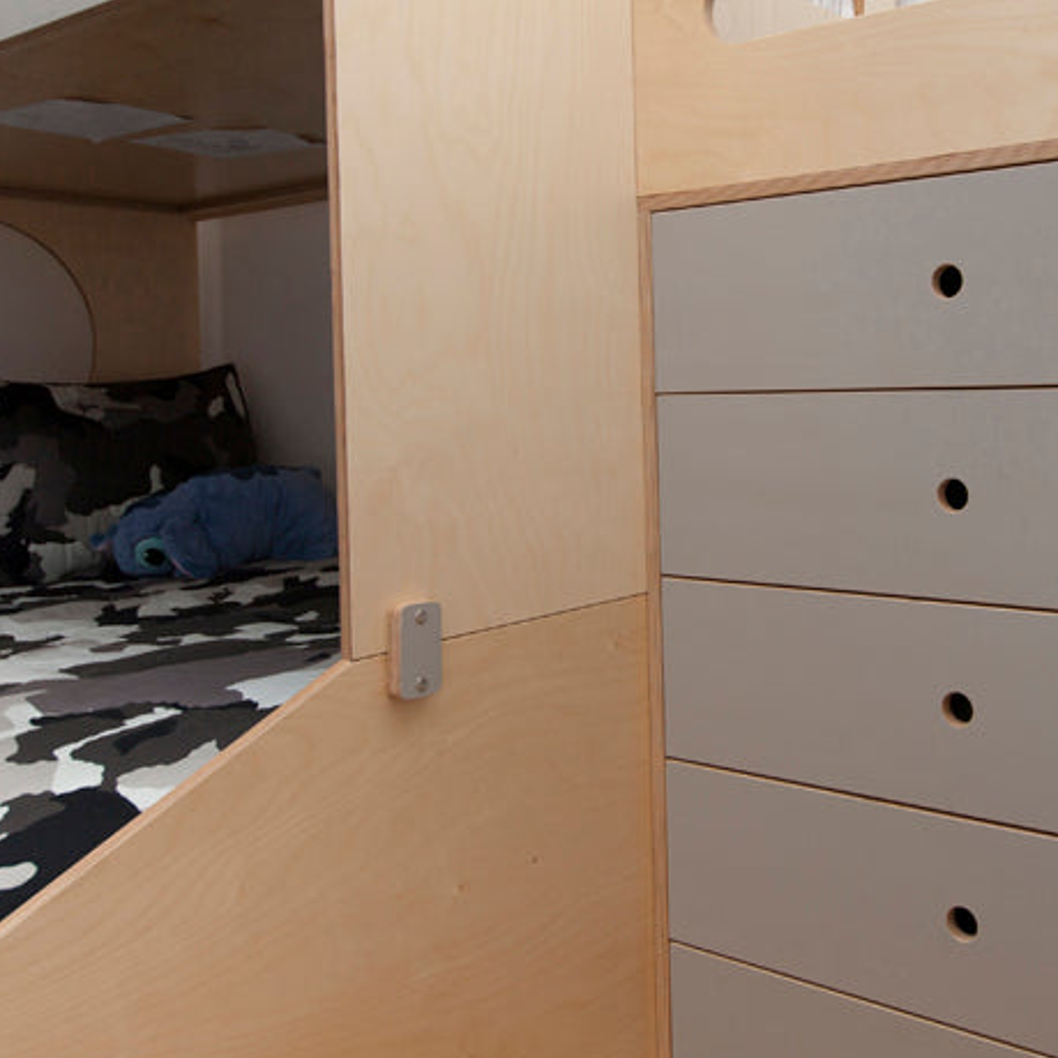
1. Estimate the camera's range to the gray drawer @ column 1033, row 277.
The camera is 1.50 m from the gray drawer @ column 1033, row 277.
